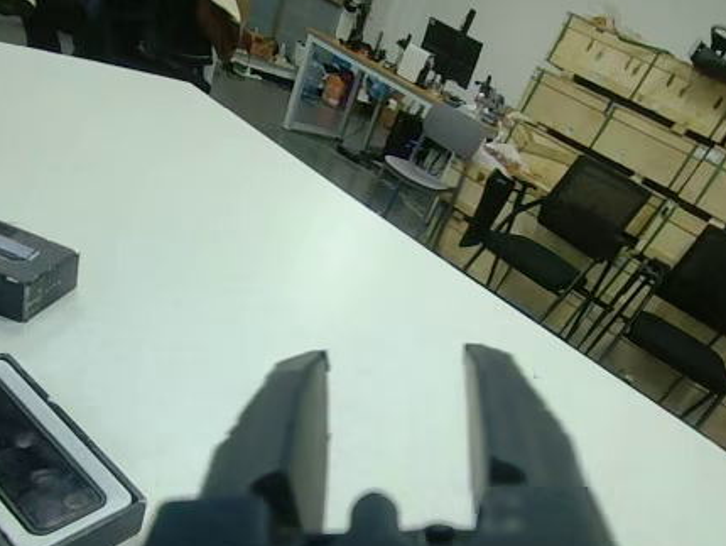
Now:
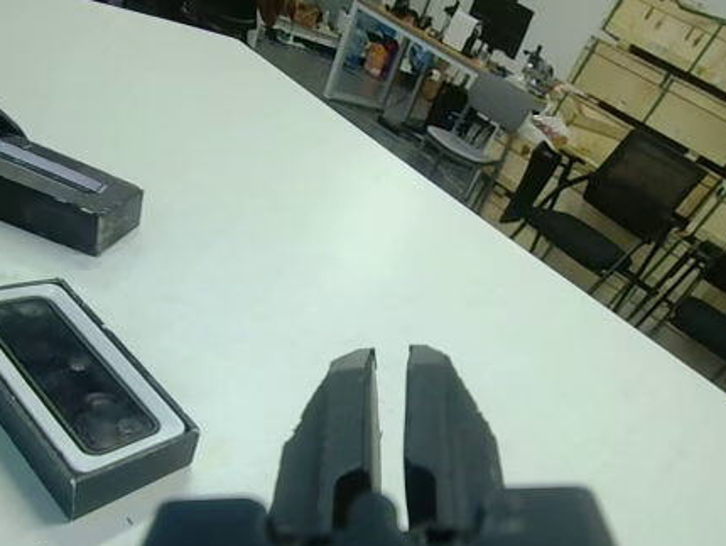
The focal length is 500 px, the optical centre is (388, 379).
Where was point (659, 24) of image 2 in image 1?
[600, 55]
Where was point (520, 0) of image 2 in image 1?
[469, 33]
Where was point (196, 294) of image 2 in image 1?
[147, 354]
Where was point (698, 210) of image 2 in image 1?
[645, 229]
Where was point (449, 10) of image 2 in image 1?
[402, 43]
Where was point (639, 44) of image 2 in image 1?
[581, 74]
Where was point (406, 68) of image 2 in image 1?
[363, 98]
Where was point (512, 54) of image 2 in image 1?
[464, 84]
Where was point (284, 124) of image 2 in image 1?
[237, 169]
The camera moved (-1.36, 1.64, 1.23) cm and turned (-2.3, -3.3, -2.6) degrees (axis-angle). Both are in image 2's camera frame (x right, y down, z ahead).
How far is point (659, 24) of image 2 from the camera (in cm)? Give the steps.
Match in image 1: (600, 55)
Lens distortion: small
Without the rotation = (600, 55) rotated by (2.3, 3.3, 2.6) degrees = (657, 27)
Disparity in y = 27 − 24 = 3 px, too small to triangulate
Depth ≈ 248.3 cm
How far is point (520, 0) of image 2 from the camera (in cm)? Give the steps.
Match in image 1: (469, 33)
Lens distortion: small
Without the rotation = (469, 33) rotated by (2.3, 3.3, 2.6) degrees = (519, 3)
Disparity in y = 3 − 0 = 3 px, too small to triangulate
Depth ≈ 332.6 cm
